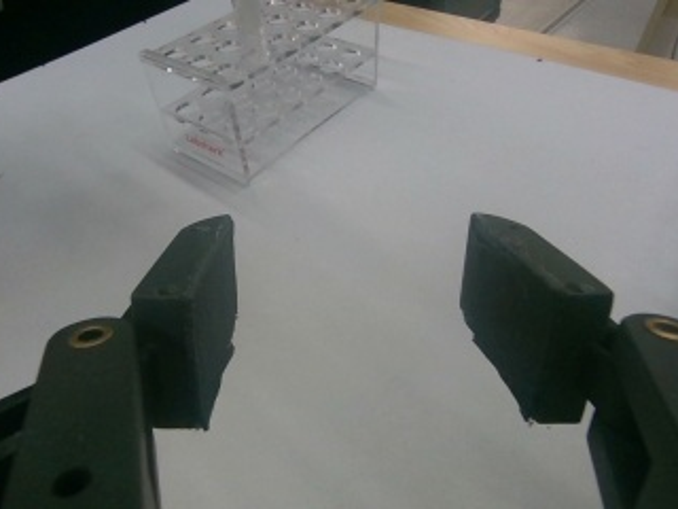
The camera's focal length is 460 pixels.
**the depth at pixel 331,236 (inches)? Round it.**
About 11 in

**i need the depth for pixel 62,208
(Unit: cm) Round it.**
About 30 cm

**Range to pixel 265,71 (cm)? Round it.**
About 28 cm

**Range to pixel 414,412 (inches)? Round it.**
About 8 in

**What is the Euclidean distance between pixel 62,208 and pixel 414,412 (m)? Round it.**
About 0.26 m

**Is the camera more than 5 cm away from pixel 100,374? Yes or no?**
Yes

